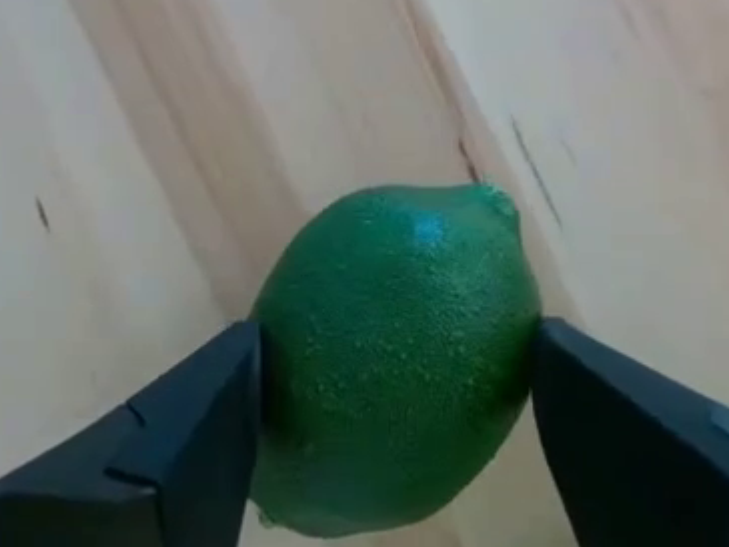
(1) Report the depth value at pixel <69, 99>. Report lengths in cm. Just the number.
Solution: 13.4
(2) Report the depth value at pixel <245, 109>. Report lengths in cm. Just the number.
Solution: 13.3
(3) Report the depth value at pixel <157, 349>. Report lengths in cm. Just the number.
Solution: 13.2
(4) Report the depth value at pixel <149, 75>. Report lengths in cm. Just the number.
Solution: 13.4
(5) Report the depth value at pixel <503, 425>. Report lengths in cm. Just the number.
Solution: 10.7
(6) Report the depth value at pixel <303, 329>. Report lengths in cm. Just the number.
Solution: 10.0
